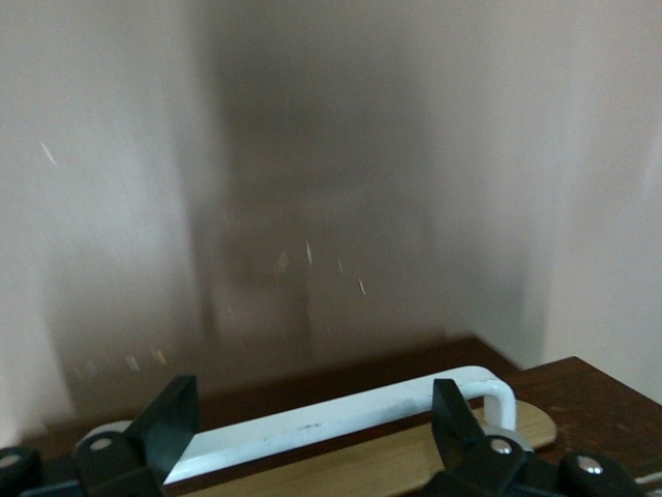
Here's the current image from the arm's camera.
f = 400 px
Seen from the camera, the surface at column 323, row 315 lies at a depth of 30.2 centimeters.
Between the surface at column 24, row 22 and the surface at column 428, row 115, the one more in the foreground is the surface at column 24, row 22.
By my estimate, the surface at column 418, row 183 is 29.6 centimeters from the camera.
In the comparison between the surface at column 61, row 442 and the surface at column 563, row 88, the closer to the camera is the surface at column 61, row 442.
As the crow flies, the surface at column 323, row 315 to the surface at column 563, row 88 is 25.6 centimeters.
By my estimate, the surface at column 393, row 138 is 28.2 centimeters from the camera.
The actual distance between the surface at column 24, row 22 and the surface at column 418, row 183 is close to 25.1 centimeters.
